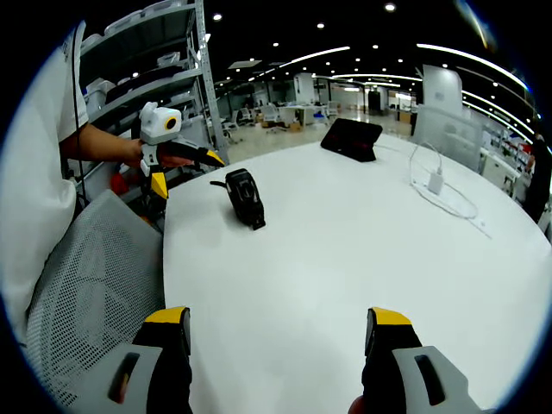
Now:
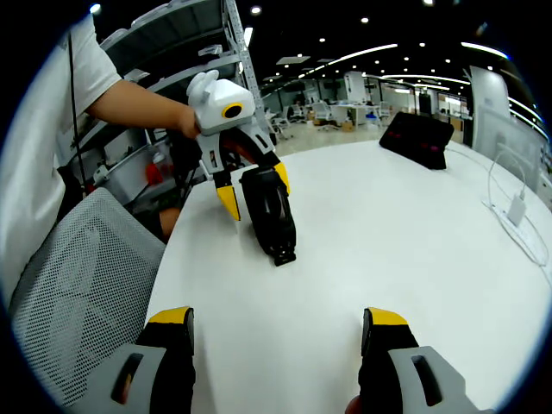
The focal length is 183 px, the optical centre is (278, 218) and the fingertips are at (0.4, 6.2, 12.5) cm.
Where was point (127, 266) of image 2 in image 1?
[133, 254]
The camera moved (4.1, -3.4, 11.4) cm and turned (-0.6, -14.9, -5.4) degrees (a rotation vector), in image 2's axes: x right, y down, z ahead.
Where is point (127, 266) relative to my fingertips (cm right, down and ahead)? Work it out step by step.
In image 1: (133, 254)
Lens distortion: too large to triangulate
Depth by eye ~ 20.1 cm
Right of the camera ~ -23.2 cm
Down from the camera ~ 7.4 cm
Offset = (right, down, depth) - fingertips = (-23.2, 7.4, 20.1) - (0.4, 6.2, 12.5) = (-23.6, 1.2, 7.6) cm
Would closing now pinch that exact spot? no
